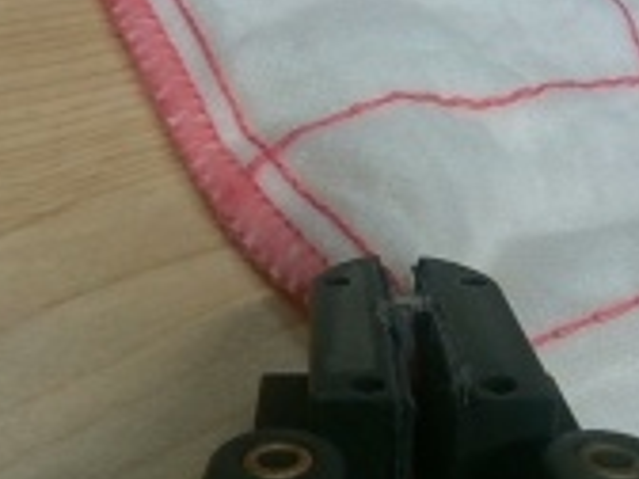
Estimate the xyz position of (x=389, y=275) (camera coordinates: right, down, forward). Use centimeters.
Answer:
(0.9, 0.5, 11.1)

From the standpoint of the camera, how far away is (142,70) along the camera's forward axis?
135mm

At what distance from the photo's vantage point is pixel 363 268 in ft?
0.33

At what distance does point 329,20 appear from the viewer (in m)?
0.15

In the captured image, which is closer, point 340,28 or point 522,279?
point 522,279

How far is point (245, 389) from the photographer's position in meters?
0.11

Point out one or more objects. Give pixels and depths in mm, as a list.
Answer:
- red hem (161, 58): 137 mm

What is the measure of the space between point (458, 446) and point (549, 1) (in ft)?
0.38

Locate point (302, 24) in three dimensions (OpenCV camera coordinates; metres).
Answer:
(-0.003, -0.037, 0.147)

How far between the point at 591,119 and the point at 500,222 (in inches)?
1.23

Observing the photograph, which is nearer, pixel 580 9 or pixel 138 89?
pixel 138 89

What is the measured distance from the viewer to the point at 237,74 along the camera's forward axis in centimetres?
13.8

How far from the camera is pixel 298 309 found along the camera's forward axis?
4.58 inches

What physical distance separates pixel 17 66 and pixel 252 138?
38mm

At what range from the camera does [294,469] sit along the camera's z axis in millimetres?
69

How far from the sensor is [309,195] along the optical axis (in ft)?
0.42

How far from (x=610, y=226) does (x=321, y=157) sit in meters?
0.05

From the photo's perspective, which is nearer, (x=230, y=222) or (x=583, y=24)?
(x=230, y=222)
